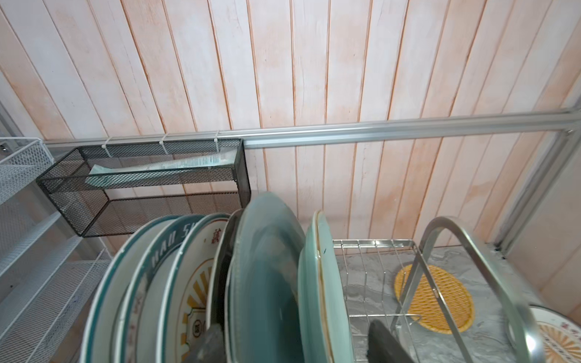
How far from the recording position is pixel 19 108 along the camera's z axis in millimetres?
498

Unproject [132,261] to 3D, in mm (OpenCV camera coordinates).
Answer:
(-111, 53, 174)

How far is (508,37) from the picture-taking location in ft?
1.594

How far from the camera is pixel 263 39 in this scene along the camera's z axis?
1.557 feet

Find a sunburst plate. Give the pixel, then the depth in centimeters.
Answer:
(194, 295), 18.1 centimeters

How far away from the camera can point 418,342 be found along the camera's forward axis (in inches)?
21.02

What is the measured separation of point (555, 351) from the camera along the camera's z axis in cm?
50.3

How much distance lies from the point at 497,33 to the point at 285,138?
44.8 centimetres

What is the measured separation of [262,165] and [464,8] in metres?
0.485

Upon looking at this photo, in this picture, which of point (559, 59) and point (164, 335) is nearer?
point (164, 335)

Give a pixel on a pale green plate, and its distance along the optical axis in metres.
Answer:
[321,311], 0.143 metres

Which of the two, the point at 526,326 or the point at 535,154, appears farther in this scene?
the point at 535,154

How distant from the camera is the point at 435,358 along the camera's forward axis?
1.665 feet

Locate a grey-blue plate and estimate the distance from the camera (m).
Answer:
[266, 273], 0.185 m

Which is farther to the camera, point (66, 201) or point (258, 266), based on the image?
point (66, 201)

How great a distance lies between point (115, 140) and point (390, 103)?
58.3 cm

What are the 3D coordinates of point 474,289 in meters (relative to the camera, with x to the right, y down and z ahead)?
(0.482, 0.265, 0.626)

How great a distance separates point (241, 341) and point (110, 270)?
0.107 m

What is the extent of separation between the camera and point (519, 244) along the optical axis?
715mm

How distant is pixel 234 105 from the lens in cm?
53.0
